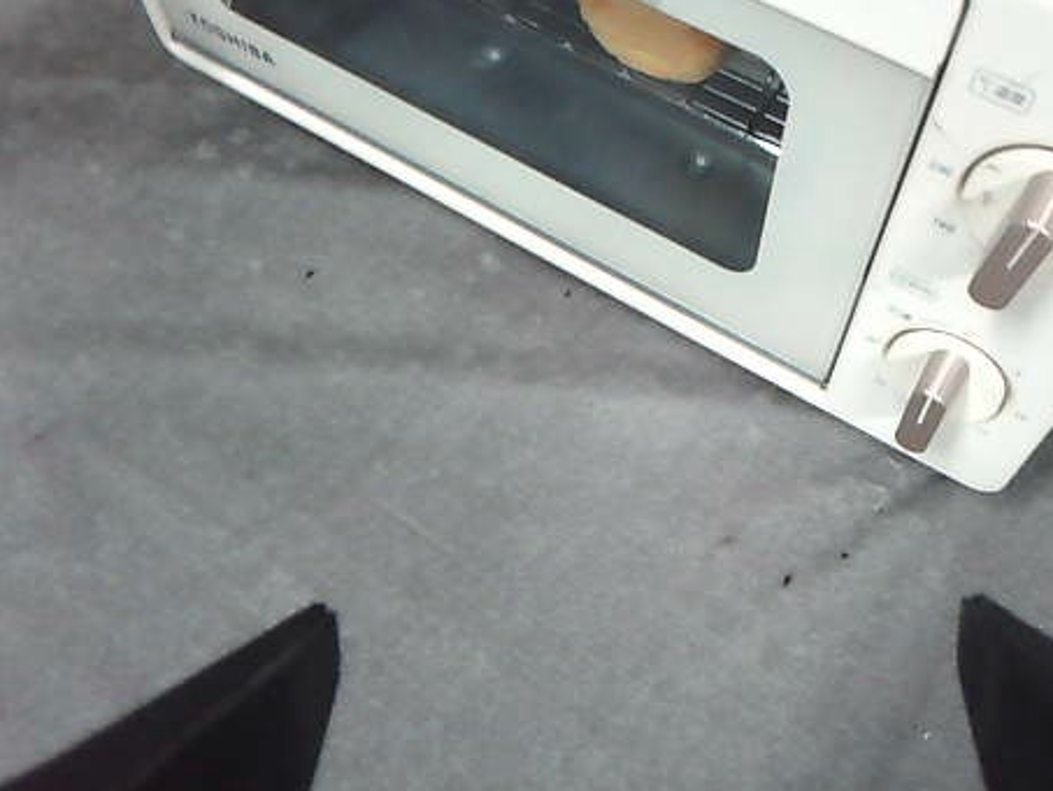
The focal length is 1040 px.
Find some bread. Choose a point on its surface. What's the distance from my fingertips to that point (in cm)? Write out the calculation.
Where the fingertips would meet: pixel (656, 634), depth ≈ 12.3 cm
Bread: pixel (649, 36), depth ≈ 30.4 cm
Ahead = object depth − fingertip depth = 30.4 − 12.3 = 18.1 cm
Right of the fingertips ≈ -0.1 cm
Down from the fingertips ≈ -13.0 cm
Total distance = √(ahead² + right² + down²) = √(18.1² + (-0.1)² + (-13.0)²) = 22.3 cm
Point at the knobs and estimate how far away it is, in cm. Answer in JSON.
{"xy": [1021, 236], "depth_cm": 22.6}
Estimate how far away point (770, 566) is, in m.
0.357
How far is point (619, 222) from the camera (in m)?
0.355
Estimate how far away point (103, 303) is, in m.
0.397
